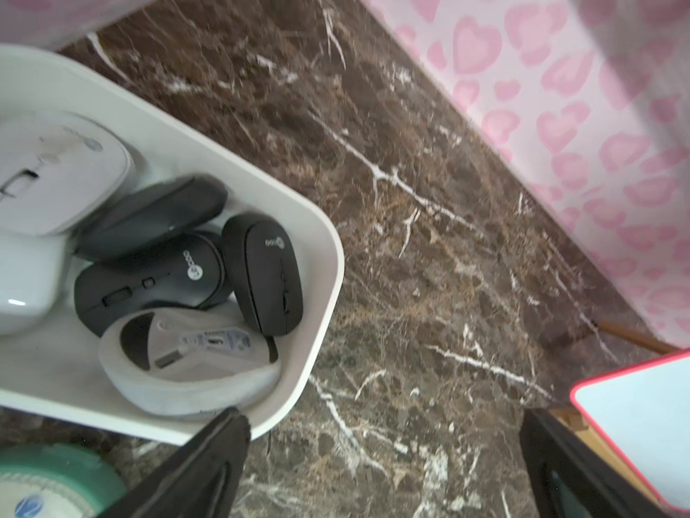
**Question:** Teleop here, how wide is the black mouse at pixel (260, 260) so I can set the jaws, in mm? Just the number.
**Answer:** 52

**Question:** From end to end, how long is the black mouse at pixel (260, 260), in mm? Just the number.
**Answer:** 96

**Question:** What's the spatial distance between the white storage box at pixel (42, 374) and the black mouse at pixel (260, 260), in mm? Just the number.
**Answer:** 142

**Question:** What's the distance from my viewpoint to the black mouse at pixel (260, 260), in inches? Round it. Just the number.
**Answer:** 9

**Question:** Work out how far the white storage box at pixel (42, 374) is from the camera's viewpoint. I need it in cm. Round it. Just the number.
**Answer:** 18

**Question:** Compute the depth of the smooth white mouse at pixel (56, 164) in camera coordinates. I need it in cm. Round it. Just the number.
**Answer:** 18

